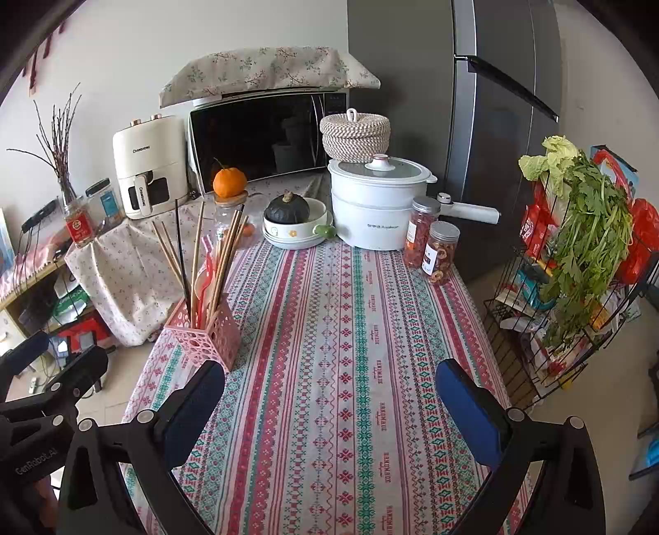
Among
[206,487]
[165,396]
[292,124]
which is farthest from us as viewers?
[292,124]

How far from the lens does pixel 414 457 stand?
24.6 centimetres

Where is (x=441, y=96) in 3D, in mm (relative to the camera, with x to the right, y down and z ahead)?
(299, -525, 494)

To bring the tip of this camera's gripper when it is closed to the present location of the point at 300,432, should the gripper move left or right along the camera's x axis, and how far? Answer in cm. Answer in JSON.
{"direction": "left", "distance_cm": 4.0}

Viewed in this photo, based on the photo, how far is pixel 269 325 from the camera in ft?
1.378

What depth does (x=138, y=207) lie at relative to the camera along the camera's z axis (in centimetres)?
55.3

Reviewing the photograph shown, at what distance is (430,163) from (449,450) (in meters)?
0.718

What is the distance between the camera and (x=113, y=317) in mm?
625

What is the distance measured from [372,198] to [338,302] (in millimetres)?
213

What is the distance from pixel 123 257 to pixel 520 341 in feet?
3.636

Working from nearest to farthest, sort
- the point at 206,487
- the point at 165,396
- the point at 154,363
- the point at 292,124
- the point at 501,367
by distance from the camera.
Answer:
the point at 206,487 → the point at 165,396 → the point at 154,363 → the point at 501,367 → the point at 292,124

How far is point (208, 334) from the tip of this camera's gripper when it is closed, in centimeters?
22.0

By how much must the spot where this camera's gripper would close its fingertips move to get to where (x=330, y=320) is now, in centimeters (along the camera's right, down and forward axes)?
(-0.2, 1.6, 30.0)

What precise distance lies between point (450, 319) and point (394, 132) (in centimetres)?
65.6

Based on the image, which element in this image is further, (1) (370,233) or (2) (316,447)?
(1) (370,233)

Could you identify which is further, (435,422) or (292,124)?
(292,124)

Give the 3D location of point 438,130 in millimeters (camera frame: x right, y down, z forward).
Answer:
(300, -448, 565)

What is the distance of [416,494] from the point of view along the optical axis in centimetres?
20.6

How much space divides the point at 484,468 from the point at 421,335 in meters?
0.239

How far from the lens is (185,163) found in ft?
1.993

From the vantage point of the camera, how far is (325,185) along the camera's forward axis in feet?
2.594

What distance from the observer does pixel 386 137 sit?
50.2 cm

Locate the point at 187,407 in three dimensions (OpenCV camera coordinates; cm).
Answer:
(-5.1, 4.2, 7.3)

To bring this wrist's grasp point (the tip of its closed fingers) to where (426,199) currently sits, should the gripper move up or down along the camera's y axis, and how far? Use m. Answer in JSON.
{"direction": "up", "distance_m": 0.213}

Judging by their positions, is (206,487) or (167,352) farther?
(167,352)

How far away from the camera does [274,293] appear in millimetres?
479

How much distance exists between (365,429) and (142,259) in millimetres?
770
